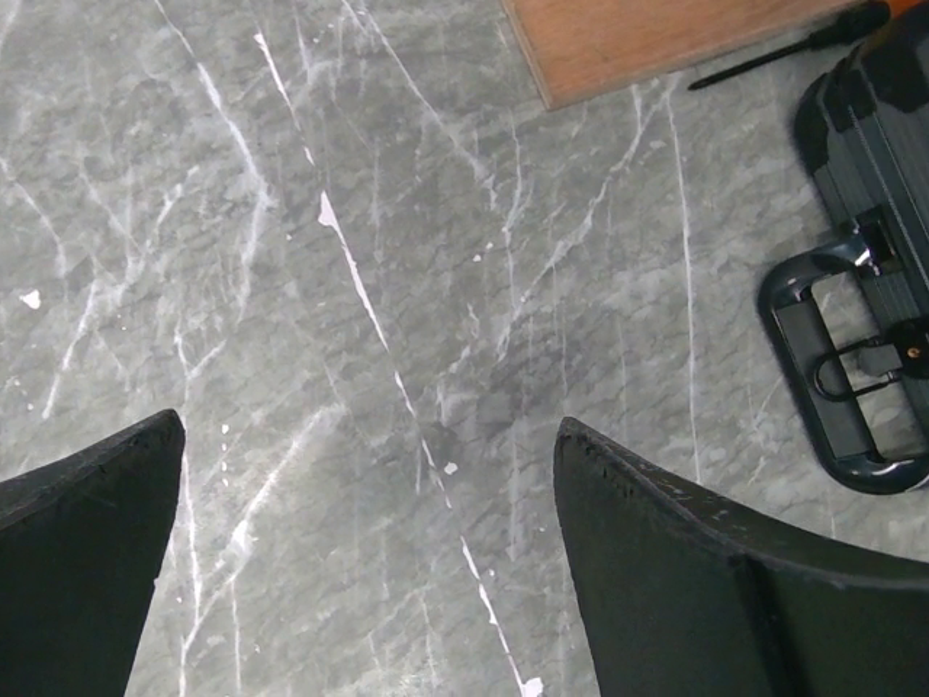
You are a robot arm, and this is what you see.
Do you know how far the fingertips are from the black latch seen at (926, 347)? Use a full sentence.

From the end effector fingertips to the black latch seen at (926, 347) it is 32.5 centimeters.

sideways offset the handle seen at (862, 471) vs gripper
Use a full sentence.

Centering the tool tip on the handle seen at (862, 471) calls for a sideways translation of 25.8 centimeters right.

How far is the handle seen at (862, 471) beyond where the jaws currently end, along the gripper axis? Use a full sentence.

The axial distance from the jaws to the handle seen at (862, 471) is 8.3 centimeters.

